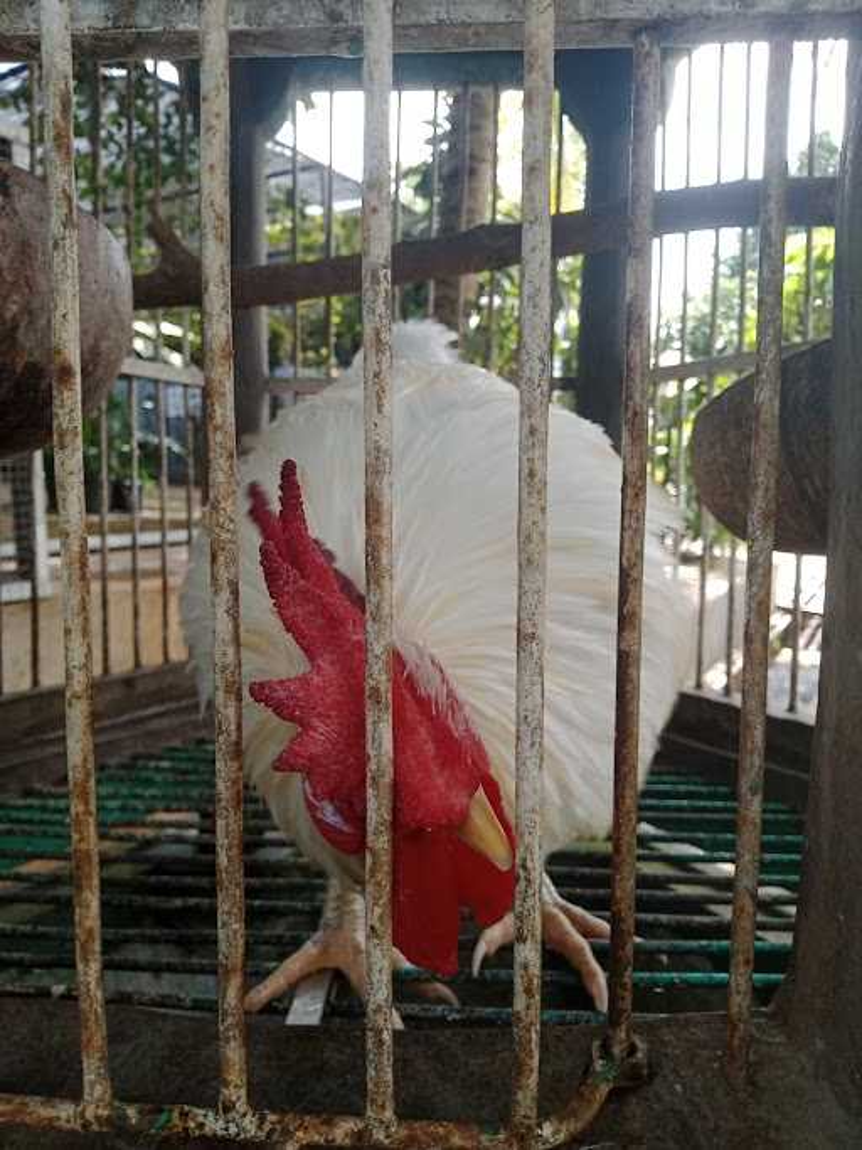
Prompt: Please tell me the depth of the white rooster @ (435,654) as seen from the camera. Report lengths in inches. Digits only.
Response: 19

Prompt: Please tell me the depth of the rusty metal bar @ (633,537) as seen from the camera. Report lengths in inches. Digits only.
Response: 15

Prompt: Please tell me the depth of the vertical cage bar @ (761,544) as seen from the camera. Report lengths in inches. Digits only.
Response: 15

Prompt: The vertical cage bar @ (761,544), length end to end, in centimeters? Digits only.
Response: 30

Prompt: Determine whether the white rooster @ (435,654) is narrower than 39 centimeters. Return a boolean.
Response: True

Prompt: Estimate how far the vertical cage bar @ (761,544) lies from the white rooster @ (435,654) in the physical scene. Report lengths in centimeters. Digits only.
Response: 14

